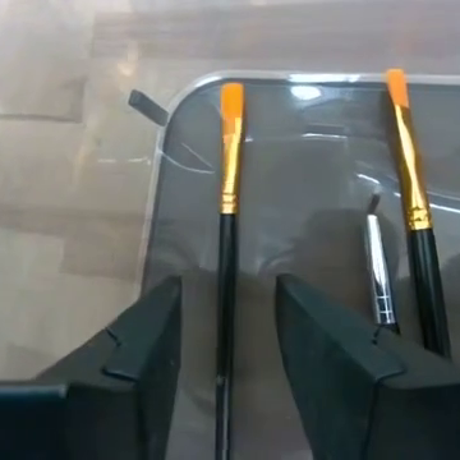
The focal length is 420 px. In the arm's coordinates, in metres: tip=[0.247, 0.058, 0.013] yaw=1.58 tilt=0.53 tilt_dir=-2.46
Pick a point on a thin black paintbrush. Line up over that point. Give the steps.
Thin black paintbrush: pixel (424, 267)
Going straight down, the gripper lands at: (258, 290)
Gap right in the picture ≈ 0.048 m
Gap up in the picture ≈ 0.008 m
Picture right, in the arm's axes = (cos(yaw), sin(yaw)) = (cos(1.58), sin(1.58)) = (-0.009, 1.000)
Picture up, in the arm's axes = (-sin(yaw), cos(yaw)) = (-1.000, -0.009)
Move = gap right · picture right + gap up · picture up = 0.048 · (-0.009, 1.000) + 0.008 · (-1.000, -0.009) = (-0.008, 0.048) m
Goal = tip + move = (0.247, 0.058) + (-0.008, 0.048) = (0.239, 0.106) m
Distance to move = √((-0.008)² + 0.048²) = 0.049 m
Lined up to begin with (within 0.02 m)? 0.049 ≥ 0.02, so no
